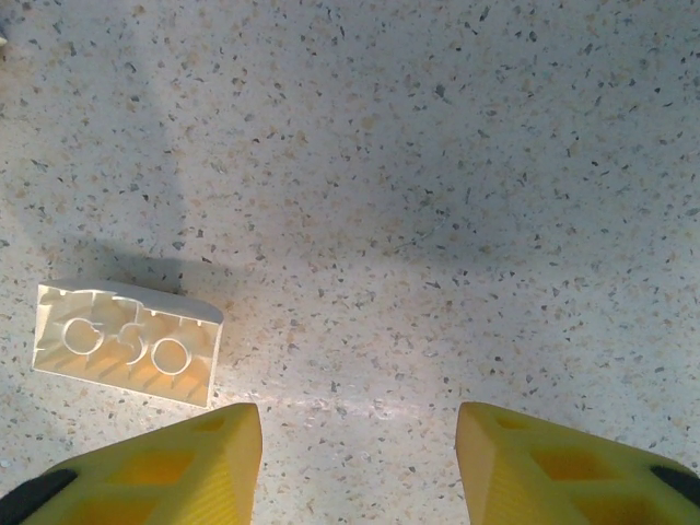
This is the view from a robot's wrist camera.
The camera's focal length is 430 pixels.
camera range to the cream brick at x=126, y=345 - 146 millimetres
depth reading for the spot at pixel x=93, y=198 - 160 millimetres
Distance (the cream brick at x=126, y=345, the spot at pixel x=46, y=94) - 97 millimetres
